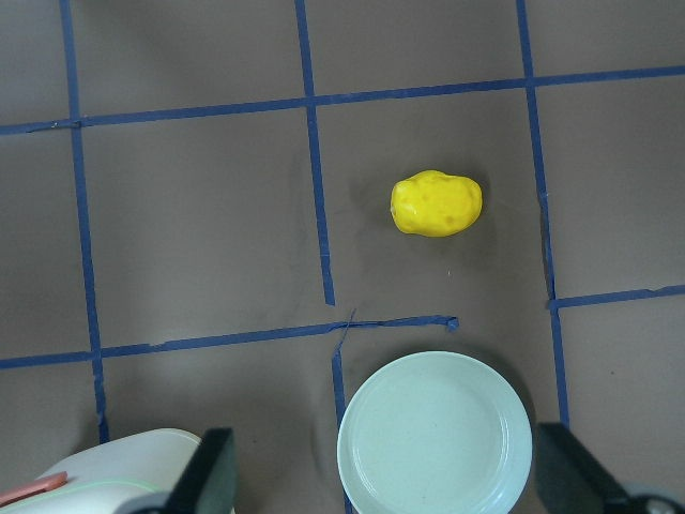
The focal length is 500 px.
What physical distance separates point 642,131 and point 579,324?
0.221m

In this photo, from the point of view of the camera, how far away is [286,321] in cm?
51.9

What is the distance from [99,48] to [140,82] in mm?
56

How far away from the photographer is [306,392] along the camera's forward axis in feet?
1.701

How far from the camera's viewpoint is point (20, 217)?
0.509 metres

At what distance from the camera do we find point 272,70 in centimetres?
52.1

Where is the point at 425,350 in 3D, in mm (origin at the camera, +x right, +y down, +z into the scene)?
(86, 97, 524)

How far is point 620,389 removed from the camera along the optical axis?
1.744 feet

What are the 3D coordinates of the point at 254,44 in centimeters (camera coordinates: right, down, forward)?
(-9.4, -22.5, 52.1)

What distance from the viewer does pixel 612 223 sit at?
534mm

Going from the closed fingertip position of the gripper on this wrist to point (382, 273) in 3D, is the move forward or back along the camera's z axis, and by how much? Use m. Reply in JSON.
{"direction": "forward", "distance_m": 0.363}

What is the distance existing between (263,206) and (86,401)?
10.65 inches

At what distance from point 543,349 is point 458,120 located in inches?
10.24

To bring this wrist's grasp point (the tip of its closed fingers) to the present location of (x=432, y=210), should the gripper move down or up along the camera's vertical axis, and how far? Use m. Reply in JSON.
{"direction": "up", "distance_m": 0.103}

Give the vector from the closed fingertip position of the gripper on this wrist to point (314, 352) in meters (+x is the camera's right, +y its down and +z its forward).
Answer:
(-0.043, 0.040, 0.359)

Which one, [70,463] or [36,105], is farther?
[36,105]

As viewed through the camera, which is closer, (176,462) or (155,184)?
(176,462)

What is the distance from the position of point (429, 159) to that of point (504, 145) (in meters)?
0.082

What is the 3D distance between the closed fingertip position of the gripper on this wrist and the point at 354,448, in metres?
0.371

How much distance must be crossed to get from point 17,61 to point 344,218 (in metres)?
0.375

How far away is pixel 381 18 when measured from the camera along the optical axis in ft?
1.729

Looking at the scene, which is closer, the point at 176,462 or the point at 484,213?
the point at 176,462

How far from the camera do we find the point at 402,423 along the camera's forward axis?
51.4 centimetres

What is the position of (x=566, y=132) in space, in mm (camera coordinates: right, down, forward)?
(240, -136, 534)

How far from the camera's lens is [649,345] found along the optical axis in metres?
0.534
